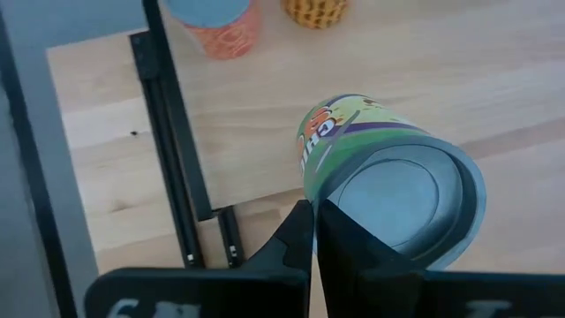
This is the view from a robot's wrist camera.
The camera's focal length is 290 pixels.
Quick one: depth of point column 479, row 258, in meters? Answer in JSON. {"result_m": 0.395}
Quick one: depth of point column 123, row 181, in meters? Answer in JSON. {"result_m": 0.381}
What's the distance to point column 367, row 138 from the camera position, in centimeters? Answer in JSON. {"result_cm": 11.4}
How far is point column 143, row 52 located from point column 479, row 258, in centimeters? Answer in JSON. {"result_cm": 53.0}
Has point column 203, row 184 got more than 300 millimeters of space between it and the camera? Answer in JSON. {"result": false}
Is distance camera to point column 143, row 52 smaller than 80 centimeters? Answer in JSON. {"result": true}
